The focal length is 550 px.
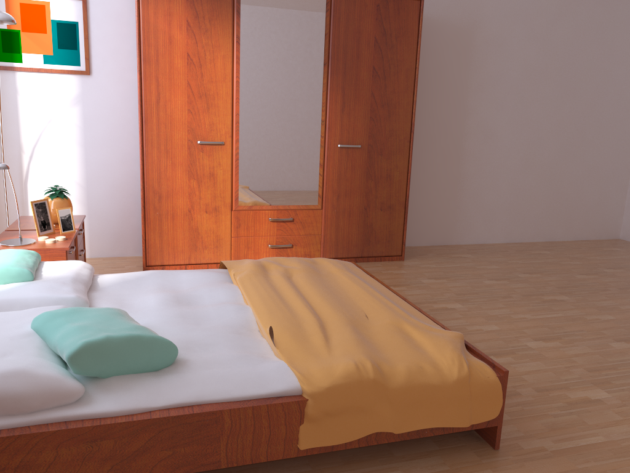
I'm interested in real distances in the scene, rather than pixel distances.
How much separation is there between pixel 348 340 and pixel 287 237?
2233 millimetres

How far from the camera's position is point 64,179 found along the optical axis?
13.0ft

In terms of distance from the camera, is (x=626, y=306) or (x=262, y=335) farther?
(x=626, y=306)

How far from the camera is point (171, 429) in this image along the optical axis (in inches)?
59.5

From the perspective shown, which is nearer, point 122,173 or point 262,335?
point 262,335

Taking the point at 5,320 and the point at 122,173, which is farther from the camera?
the point at 122,173

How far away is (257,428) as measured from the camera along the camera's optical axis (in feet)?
5.22

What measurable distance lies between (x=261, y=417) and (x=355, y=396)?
0.96 feet

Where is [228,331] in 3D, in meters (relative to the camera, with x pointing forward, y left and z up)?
(2.02, 0.32, -0.35)

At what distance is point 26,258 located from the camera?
7.78ft

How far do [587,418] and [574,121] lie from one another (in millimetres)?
3813

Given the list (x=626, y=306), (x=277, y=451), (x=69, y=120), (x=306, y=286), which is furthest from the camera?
(x=69, y=120)

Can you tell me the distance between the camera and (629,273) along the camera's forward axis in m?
4.31

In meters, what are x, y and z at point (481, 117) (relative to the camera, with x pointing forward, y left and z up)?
(4.87, -1.48, 1.06)

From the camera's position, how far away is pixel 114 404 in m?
1.51

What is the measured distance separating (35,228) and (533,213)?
430 cm

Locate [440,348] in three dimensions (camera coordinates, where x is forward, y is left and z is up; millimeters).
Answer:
(1900, -436, -389)

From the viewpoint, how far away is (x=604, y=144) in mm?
5338

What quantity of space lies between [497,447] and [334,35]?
9.70 ft

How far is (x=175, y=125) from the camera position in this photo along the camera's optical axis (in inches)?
144

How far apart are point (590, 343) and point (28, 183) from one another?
3.76 m

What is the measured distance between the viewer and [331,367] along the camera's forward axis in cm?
170

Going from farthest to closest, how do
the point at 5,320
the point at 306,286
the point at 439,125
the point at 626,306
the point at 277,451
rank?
the point at 439,125, the point at 626,306, the point at 306,286, the point at 5,320, the point at 277,451
